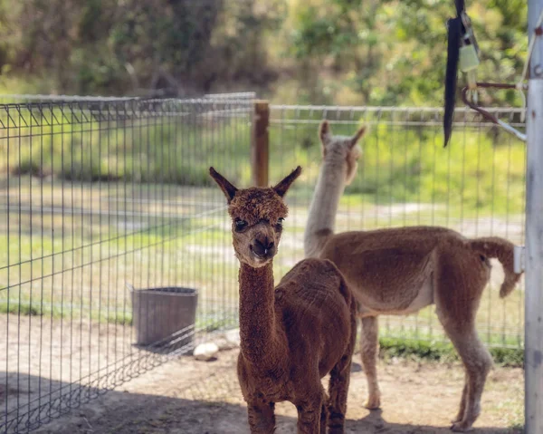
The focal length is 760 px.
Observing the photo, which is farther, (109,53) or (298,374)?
(109,53)

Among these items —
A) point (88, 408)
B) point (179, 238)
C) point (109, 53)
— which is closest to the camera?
point (88, 408)

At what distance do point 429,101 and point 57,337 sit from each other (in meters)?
6.57

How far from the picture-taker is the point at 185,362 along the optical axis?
6.31 m

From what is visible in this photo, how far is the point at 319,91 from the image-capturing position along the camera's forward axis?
19109 millimetres

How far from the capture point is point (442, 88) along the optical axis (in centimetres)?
1085

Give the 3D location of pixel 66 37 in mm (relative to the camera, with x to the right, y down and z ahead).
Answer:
(-5906, -5163, 21844)

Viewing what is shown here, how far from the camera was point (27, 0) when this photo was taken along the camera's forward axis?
2116 centimetres

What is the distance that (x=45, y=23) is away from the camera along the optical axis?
21.4 metres

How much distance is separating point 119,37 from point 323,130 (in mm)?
16221

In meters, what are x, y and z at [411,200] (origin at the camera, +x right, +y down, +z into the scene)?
(2.28, -0.27, 12.34)

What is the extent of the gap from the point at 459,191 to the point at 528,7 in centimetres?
957

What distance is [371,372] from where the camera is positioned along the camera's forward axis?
216 inches

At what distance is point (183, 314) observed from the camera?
648cm

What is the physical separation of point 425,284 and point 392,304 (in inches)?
11.0

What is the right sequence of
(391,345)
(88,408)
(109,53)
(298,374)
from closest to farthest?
(298,374), (88,408), (391,345), (109,53)

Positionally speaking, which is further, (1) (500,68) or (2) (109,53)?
(2) (109,53)

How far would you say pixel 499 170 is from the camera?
12305 millimetres

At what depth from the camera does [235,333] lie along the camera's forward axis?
6.84 m

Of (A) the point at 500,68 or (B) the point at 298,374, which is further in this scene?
(A) the point at 500,68

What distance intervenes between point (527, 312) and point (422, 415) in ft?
8.43

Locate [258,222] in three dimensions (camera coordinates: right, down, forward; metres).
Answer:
(-0.06, 0.02, 3.28)

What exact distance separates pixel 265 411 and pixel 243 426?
1.49 m
